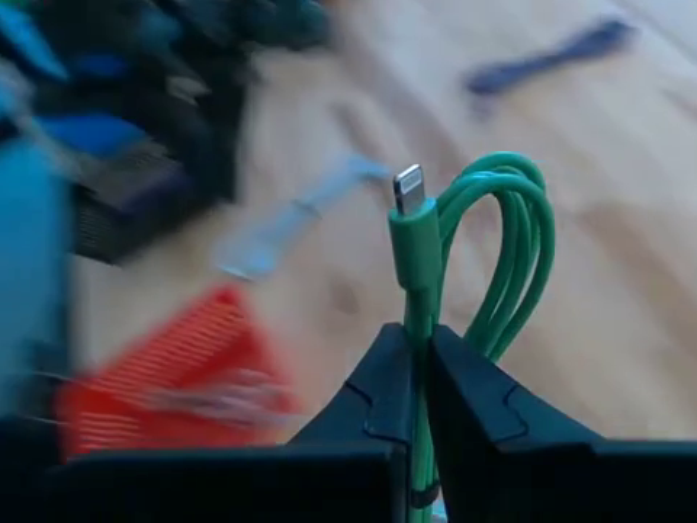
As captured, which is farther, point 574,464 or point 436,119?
point 436,119

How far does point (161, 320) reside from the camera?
0.449 m

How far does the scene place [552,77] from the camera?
0.443m

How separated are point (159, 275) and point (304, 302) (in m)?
0.164

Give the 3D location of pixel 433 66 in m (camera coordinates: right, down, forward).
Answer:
(0.092, -0.209, 0.500)

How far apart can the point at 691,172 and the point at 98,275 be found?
55.8cm

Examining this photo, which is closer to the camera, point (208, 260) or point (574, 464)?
point (574, 464)

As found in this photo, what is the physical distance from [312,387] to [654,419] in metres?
0.238

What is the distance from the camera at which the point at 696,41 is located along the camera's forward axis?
0.412 metres

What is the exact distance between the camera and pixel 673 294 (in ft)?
1.048

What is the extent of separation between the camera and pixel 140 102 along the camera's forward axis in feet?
0.888

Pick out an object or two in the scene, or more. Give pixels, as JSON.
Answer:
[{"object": "connector", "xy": [410, 185]}, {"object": "coiled green cable", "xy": [494, 262]}]

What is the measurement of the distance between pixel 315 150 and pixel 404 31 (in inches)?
7.32

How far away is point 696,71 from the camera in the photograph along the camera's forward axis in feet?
1.303

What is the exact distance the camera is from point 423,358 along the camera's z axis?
9.1 cm

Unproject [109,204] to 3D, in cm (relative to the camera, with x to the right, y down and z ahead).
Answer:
(-25.5, -6.1, 51.9)

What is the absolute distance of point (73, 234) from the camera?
18.88 inches

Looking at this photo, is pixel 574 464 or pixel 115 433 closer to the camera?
pixel 574 464
